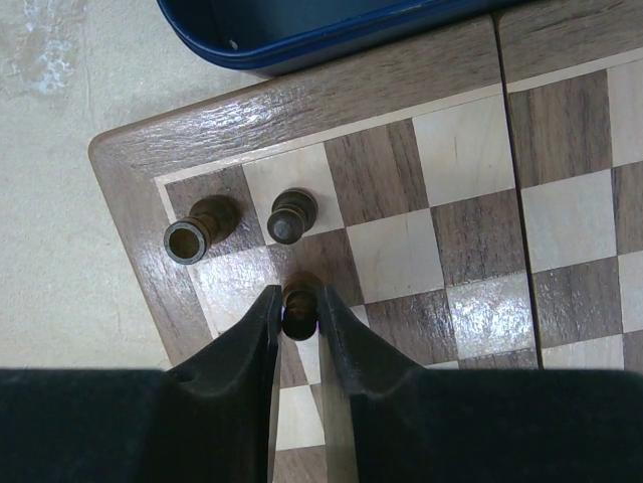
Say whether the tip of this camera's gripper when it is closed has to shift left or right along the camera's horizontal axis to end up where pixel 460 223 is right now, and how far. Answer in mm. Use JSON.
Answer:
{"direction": "right", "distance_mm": 55}

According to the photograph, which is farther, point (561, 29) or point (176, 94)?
point (176, 94)

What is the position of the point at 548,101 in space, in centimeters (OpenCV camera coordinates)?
(7.0, -4.4, 13.8)

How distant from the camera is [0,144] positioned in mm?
181

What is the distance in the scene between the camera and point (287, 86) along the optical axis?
0.466 feet

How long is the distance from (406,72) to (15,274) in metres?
0.195

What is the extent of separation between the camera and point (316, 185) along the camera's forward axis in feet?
0.497

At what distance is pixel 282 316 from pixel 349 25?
81mm

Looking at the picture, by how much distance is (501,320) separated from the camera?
162 mm

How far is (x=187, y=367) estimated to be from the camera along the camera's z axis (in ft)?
0.255

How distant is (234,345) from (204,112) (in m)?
0.089

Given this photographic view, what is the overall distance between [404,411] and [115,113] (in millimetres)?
177

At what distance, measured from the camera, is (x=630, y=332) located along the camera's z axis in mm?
160

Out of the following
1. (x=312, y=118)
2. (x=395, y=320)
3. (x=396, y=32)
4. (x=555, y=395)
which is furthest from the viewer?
(x=395, y=320)

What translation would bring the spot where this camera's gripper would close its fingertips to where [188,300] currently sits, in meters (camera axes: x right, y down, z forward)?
(-0.045, 0.005, 0.020)

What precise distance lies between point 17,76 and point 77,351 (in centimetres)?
12.8

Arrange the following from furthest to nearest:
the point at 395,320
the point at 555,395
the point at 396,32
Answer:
the point at 395,320, the point at 396,32, the point at 555,395

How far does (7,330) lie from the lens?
0.209 meters

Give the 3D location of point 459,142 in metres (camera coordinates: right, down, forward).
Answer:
(0.045, -0.032, 0.144)

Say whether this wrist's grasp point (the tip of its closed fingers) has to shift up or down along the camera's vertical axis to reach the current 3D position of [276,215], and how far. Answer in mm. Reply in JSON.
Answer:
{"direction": "up", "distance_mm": 25}

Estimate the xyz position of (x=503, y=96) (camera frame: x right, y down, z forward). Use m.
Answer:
(0.057, -0.045, 0.139)

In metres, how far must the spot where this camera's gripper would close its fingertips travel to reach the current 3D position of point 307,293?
0.004

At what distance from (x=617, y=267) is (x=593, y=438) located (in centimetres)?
14.7

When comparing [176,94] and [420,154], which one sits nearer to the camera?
[420,154]

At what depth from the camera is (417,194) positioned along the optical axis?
150mm

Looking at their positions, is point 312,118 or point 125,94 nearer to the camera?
point 312,118

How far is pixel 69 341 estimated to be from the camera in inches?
8.22
